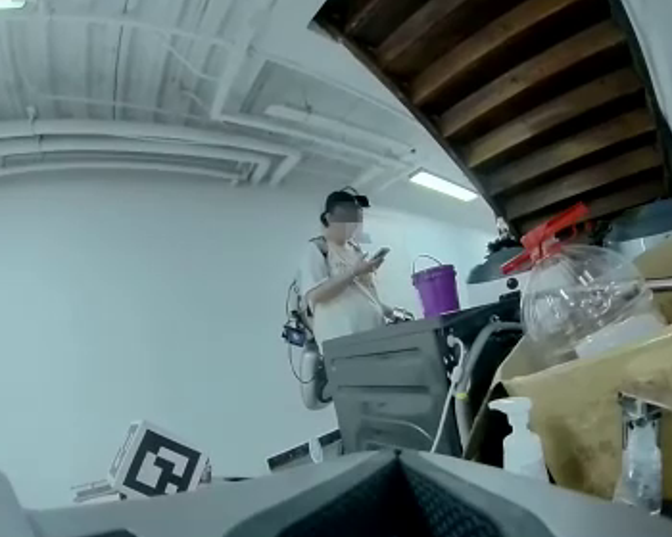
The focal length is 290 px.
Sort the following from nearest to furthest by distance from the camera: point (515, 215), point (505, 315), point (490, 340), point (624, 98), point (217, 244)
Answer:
1. point (490, 340)
2. point (505, 315)
3. point (624, 98)
4. point (515, 215)
5. point (217, 244)

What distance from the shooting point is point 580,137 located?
1356 millimetres

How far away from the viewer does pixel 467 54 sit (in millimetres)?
1294

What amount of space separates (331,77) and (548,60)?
4.068 ft

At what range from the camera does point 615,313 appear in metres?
0.307

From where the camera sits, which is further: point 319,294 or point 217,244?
point 217,244

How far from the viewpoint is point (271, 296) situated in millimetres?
2416

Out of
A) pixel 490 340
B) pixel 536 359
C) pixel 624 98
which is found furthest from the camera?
pixel 624 98

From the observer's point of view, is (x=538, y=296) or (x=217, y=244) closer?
(x=538, y=296)

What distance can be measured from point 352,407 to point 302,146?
2208mm

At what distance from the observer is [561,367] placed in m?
0.270

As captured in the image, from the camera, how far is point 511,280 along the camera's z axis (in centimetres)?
111.9

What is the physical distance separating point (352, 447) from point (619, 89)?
2163 mm

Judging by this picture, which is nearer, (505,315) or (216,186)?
(505,315)

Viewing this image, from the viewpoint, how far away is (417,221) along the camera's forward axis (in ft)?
11.491

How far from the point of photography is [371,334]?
0.766 meters

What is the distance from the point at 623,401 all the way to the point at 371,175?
2903 millimetres

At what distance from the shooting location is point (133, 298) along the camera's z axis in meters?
1.922

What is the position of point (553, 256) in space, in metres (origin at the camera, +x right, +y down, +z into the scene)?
(0.387, -0.035, 0.431)

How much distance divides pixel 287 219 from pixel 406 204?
156.3 centimetres

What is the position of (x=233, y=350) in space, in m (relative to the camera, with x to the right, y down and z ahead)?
(-0.793, 0.595, 2.157)

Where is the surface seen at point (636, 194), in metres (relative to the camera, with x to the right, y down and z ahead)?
(2.023, -0.620, 1.352)

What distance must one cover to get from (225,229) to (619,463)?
256.8 centimetres
